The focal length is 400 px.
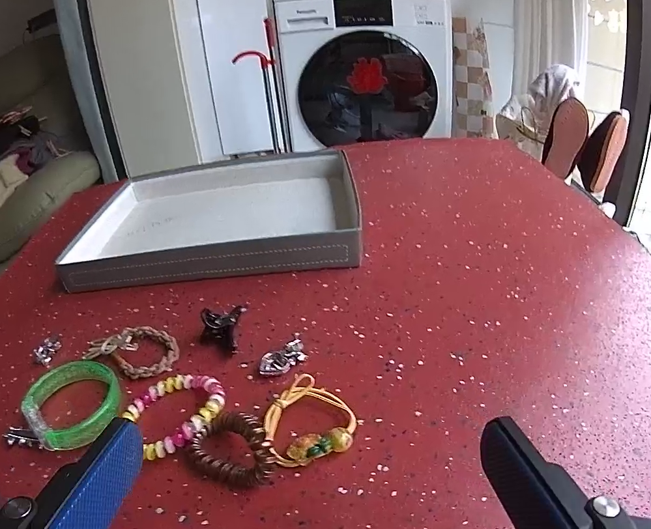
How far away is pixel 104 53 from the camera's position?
0.951 meters

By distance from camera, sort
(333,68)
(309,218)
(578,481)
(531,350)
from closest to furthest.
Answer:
(578,481) → (531,350) → (309,218) → (333,68)

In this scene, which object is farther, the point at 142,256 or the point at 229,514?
the point at 142,256

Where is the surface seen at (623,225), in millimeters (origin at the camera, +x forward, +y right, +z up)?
(1063, 990, 159)

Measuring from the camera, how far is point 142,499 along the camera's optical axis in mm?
173

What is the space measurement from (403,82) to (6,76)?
1.624 meters

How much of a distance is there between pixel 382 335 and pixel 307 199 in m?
0.226

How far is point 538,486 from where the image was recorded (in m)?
0.069

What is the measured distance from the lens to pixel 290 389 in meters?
0.221

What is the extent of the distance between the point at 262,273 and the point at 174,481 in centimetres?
19.2

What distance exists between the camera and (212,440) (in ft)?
0.675

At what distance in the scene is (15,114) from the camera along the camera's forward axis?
1019mm

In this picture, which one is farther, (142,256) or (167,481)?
(142,256)

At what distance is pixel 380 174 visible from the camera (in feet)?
1.661

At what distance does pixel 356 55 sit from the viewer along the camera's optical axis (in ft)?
4.102

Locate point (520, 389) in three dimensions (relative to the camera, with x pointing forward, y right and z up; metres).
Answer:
(0.219, 0.122, -0.075)

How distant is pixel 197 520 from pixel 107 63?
4.083ft

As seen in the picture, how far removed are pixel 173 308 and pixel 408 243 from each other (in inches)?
8.47

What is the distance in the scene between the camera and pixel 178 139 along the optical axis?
3.712ft

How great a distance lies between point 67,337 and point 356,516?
274mm

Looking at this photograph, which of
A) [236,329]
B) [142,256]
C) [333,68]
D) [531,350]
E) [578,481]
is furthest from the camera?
[333,68]

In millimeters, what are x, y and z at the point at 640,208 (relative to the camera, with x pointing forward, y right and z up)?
(1113, 1141, 238)

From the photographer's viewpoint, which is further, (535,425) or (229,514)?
(535,425)
